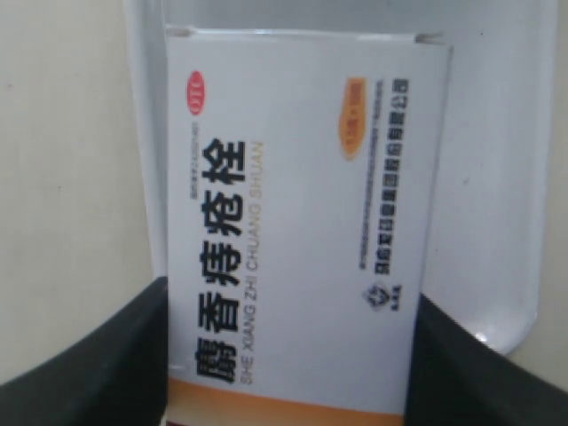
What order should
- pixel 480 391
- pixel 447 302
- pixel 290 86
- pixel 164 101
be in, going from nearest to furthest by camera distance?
pixel 480 391
pixel 290 86
pixel 164 101
pixel 447 302

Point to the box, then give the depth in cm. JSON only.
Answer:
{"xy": [293, 231], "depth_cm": 9.4}

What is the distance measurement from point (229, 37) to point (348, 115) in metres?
0.029

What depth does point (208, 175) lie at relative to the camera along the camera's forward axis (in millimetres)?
96

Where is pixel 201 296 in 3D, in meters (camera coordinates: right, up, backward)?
(-0.018, -0.024, -0.100)

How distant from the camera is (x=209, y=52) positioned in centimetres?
9.1

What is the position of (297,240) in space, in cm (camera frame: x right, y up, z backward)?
(0.3, -1.0, -9.4)

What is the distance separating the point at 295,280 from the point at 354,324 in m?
0.016

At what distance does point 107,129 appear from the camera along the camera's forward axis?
21.3cm

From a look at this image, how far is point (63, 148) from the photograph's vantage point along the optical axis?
0.214 meters

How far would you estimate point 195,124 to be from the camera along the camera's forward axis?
0.094 m

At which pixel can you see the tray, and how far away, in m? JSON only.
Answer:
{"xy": [497, 177], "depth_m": 0.223}

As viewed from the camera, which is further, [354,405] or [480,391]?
[354,405]

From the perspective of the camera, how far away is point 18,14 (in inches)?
7.97

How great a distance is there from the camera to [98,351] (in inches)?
3.11

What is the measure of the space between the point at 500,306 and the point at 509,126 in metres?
0.095

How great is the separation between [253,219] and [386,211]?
0.028m

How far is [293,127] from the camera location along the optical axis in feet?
0.297

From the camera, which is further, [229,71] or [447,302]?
[447,302]
